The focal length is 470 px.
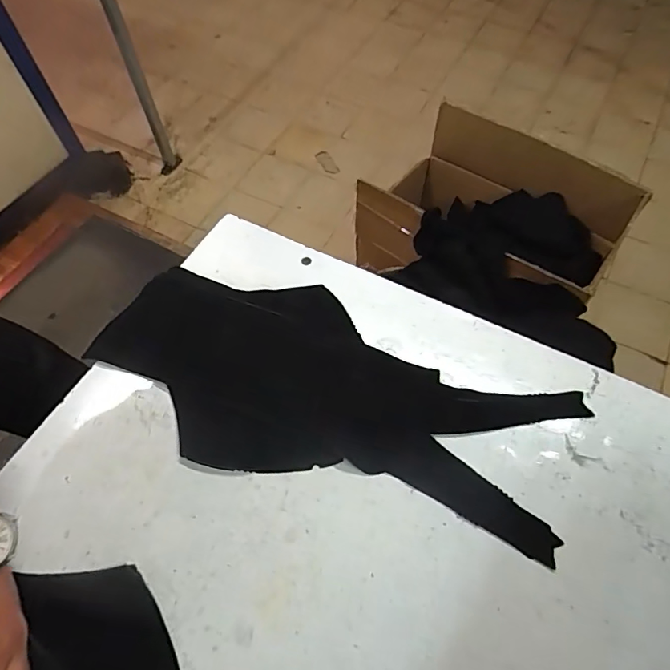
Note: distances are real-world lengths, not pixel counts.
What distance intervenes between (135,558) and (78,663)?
0.073 meters

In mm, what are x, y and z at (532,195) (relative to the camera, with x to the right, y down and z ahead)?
(459, -323, 1095)

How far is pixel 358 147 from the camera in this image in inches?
66.65

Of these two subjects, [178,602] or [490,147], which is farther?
[490,147]

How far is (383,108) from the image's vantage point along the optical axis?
5.752ft

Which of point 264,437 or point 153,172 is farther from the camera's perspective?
point 153,172

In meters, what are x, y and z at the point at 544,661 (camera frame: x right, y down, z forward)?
(0.146, 0.227, 0.328)

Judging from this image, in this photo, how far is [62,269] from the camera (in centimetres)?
130.7

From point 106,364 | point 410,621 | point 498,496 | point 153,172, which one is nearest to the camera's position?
point 410,621

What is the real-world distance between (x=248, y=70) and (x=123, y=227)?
970mm

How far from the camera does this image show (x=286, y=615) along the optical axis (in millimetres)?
348

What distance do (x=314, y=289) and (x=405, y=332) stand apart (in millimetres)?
104

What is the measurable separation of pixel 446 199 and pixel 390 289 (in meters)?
0.868

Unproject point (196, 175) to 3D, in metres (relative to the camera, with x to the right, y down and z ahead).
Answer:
(-0.485, -0.561, 1.654)

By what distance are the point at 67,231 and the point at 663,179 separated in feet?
6.214

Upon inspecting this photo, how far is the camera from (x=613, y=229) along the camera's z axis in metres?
1.007

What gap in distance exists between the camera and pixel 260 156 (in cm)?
170.3

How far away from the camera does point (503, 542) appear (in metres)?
0.367

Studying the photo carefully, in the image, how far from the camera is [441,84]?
1.957 meters

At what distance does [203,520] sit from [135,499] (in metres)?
0.059

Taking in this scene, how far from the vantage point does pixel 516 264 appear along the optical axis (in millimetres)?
843

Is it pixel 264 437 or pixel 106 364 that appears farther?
pixel 106 364

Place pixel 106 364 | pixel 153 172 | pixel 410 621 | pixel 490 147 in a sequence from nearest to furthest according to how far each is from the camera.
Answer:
pixel 410 621 → pixel 106 364 → pixel 490 147 → pixel 153 172
